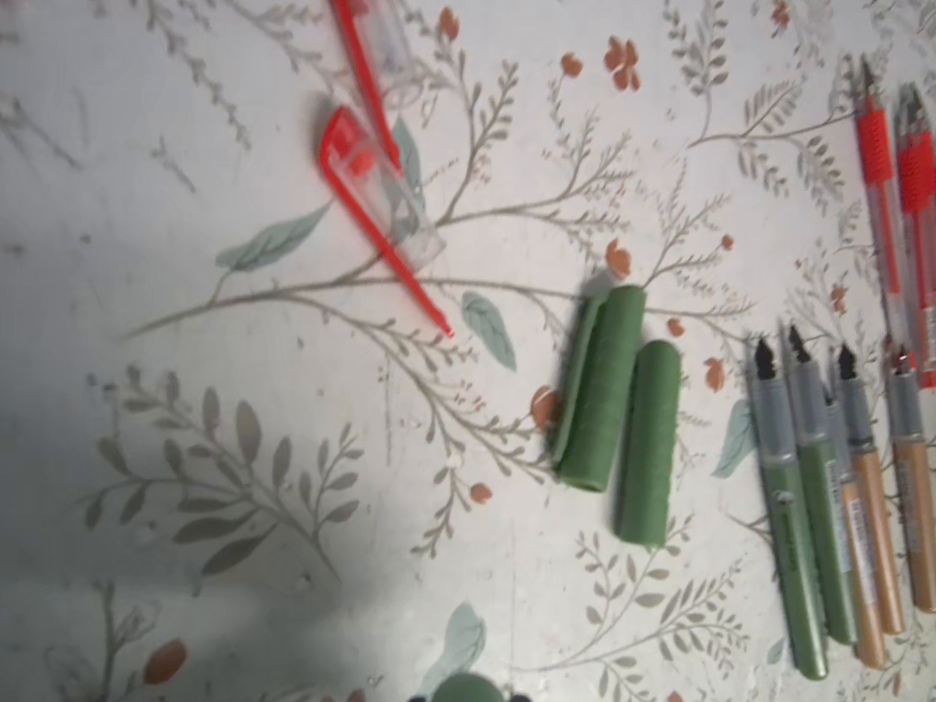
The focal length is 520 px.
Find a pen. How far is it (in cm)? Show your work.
Position in the image: (799, 558)
Edges: (759, 341), (812, 680)
Apparent span = sqrt((812 - 759)**2 + (680 - 341)**2) = 343 px
True span ~ 12.2 cm
Depth = focal length * true span / apparent span = 520 * 12.2 / 343 = 18.5 cm
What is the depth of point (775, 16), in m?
0.213
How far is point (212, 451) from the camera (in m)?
0.104
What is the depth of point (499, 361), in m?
0.139
